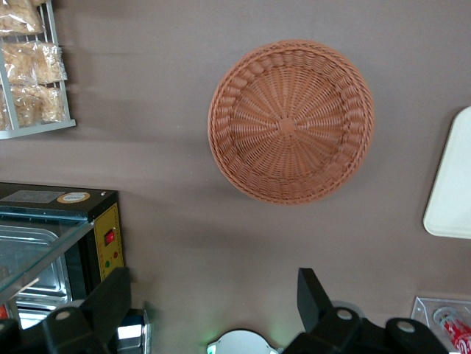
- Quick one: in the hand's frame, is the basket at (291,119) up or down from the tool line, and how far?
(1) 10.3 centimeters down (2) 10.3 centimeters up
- (2)
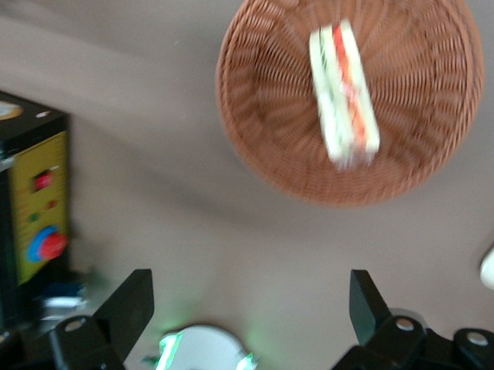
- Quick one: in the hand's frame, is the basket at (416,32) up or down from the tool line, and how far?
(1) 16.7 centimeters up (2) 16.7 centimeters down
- (1)
